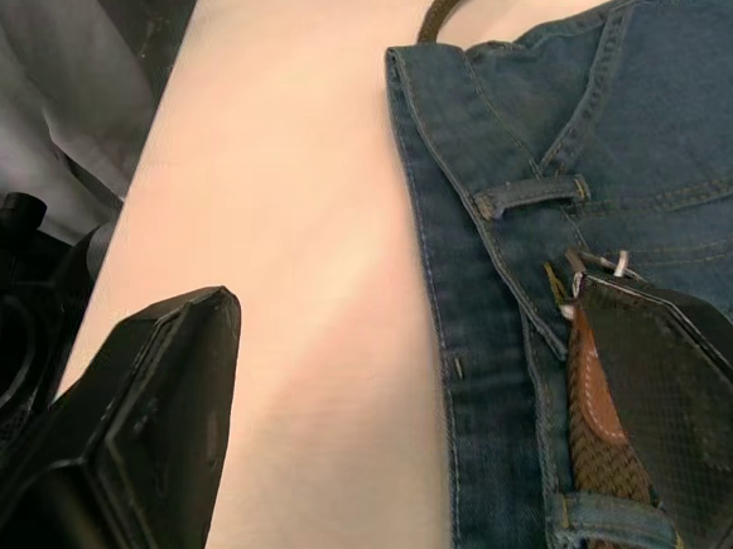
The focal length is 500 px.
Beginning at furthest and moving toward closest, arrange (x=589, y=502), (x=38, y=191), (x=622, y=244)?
(x=38, y=191) → (x=622, y=244) → (x=589, y=502)

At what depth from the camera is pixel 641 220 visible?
0.186 meters

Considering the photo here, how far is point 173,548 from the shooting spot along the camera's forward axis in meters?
0.064

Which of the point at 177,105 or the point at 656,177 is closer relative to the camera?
the point at 656,177

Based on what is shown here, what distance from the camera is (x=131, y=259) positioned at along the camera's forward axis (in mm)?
241

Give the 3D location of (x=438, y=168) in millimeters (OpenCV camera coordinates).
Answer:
(30, -44, 206)

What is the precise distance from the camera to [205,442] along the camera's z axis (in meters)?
0.075

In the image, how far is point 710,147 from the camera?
7.82 inches

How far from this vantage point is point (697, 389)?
2.54 inches

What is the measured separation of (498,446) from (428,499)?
2.7 cm

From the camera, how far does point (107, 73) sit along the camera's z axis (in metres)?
0.600

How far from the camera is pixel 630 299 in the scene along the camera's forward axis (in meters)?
0.080

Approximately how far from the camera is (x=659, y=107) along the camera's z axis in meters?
0.212

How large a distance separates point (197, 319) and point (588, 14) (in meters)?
0.256

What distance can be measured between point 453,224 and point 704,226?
0.093 m

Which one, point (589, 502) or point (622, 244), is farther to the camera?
point (622, 244)

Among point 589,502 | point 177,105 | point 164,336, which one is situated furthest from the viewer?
point 177,105

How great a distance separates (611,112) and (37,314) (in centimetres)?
33.6

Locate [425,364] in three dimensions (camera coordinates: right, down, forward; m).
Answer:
(0.020, 0.031, 0.170)

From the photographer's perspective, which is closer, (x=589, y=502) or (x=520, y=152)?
(x=589, y=502)

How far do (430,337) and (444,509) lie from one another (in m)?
0.055

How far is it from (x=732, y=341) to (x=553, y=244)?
0.119m

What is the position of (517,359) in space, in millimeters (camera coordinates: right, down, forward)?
(49, 27, 159)
